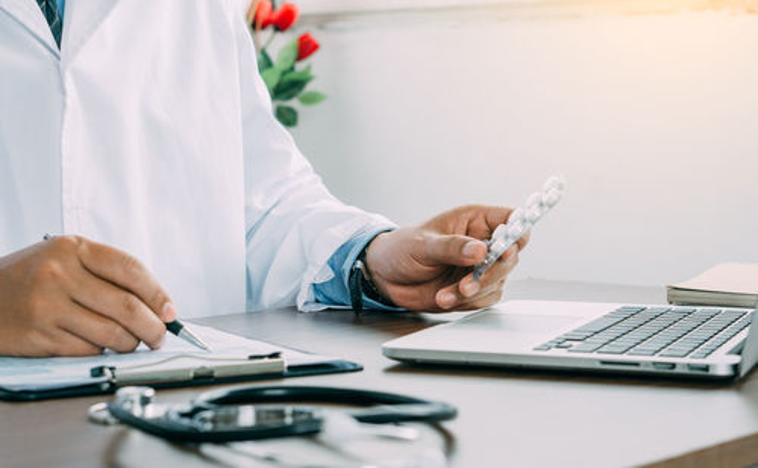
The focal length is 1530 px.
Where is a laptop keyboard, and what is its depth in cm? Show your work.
Pixel: (654, 332)
Opposite edges: (535, 347), (749, 323)
Span in the image = √((749 - 535)² + (347 - 323)²) = 215 px
True span ≈ 17.6 cm
Distance = focal length × true span / span in the image = 1530 × 17.6 / 215 = 125.2 cm
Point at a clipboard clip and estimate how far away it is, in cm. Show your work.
Pixel: (191, 368)
Opposite edges: (91, 376), (285, 364)
Span in the image = √((285 - 91)² + (376 - 364)²) = 194 px
True span ≈ 14.4 cm
Distance = focal length × true span / span in the image = 1530 × 14.4 / 194 = 113.6 cm
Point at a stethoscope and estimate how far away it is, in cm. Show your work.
Pixel: (256, 414)
Opposite edges: (90, 417), (454, 408)
Span in the image = √((454 - 90)² + (417 - 408)²) = 364 px
True span ≈ 23.4 cm
Distance = focal length × true span / span in the image = 1530 × 23.4 / 364 = 98.4 cm
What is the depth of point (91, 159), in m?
1.707
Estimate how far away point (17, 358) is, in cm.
122.1
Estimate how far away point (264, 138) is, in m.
1.892
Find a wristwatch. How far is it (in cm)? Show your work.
Pixel: (363, 285)
Opposite edges: (355, 261), (363, 309)
Span in the image = √((363 - 355)² + (309 - 261)²) = 49 px
True span ≈ 4.9 cm
Distance = focal length × true span / span in the image = 1530 × 4.9 / 49 = 153.0 cm
